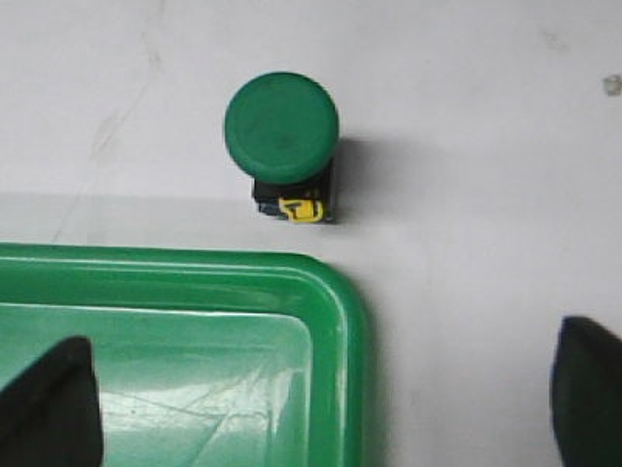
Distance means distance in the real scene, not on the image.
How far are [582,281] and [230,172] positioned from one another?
150 mm

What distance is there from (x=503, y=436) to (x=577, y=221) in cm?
9.0

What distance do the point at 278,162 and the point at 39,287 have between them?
12.4 cm

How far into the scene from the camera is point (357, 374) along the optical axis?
0.283 meters

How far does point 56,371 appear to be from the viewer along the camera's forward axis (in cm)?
10.1

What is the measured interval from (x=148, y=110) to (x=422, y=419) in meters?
0.173

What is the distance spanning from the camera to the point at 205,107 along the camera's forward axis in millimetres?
333

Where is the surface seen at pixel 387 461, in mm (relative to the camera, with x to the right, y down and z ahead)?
(29, 86, 298)

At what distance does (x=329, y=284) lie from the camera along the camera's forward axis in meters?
0.286

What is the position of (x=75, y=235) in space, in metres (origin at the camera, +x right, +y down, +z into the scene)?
(-0.099, 0.000, 0.324)

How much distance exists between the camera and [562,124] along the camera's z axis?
0.319 metres

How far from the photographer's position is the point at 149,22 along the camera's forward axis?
0.345 metres

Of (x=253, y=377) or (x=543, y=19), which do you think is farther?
(x=543, y=19)

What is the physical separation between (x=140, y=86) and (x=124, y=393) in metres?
0.132

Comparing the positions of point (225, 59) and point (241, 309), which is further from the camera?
point (225, 59)

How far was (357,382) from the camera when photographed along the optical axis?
282 mm

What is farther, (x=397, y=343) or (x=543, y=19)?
(x=543, y=19)

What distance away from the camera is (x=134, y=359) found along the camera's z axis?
0.313 meters

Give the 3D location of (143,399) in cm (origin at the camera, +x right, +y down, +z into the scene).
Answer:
(-6.6, 6.5, 31.0)

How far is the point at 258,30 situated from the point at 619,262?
182 millimetres

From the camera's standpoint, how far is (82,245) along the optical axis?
0.979 feet
